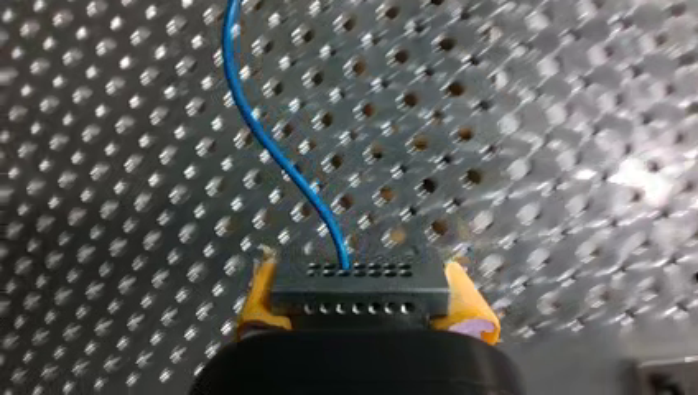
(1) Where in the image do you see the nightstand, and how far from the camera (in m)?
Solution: No nightstand in view.
(2) Give the pixel coordinates of the black connector.
Solution: x=359, y=288
